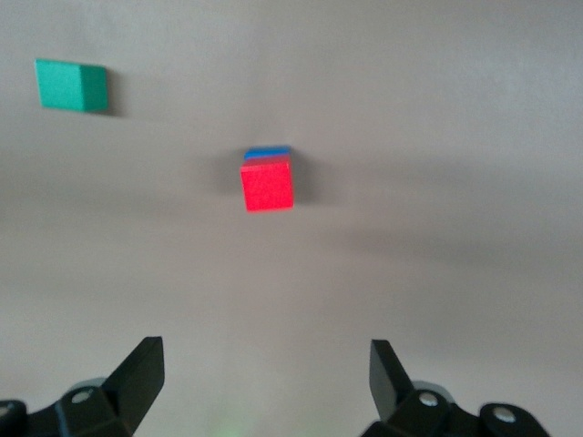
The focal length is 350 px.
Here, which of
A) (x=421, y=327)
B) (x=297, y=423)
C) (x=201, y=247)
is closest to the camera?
(x=201, y=247)

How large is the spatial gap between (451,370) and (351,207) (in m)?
0.323

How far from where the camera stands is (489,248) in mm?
479

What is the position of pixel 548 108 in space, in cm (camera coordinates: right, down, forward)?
(30.1, -13.2, 41.2)

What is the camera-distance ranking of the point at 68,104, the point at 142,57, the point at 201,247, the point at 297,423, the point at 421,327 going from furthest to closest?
the point at 297,423 > the point at 421,327 > the point at 201,247 > the point at 142,57 > the point at 68,104

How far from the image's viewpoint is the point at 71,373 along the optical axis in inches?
22.97

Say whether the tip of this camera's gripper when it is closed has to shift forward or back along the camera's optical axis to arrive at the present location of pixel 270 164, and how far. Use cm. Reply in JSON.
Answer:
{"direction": "forward", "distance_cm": 19.0}

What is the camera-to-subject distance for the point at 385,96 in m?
0.414

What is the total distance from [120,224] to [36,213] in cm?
11.7

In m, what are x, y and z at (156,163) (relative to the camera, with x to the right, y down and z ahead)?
(-0.177, -0.073, 0.452)

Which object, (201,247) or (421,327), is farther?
(421,327)

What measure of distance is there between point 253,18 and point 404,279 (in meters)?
0.385

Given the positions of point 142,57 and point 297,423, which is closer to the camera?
point 142,57

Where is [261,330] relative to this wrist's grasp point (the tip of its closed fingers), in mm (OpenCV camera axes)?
(-38, 110, 376)

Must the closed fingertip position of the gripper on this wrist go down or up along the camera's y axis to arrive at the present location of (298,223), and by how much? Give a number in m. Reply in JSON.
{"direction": "up", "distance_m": 0.055}

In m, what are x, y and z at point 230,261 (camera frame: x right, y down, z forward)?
(-0.090, 0.059, 0.499)

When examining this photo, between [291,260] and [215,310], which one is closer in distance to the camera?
[291,260]

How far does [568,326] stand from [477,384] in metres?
0.162

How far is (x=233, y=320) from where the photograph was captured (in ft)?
1.751

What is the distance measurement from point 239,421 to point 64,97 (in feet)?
1.833

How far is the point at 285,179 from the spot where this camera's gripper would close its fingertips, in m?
0.216

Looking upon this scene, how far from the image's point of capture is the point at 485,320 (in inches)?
20.46

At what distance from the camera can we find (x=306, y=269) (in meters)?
0.500

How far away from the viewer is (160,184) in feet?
1.515

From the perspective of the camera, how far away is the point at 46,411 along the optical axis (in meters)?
0.107

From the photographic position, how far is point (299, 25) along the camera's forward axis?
1.282 ft

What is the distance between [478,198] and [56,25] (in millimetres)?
547
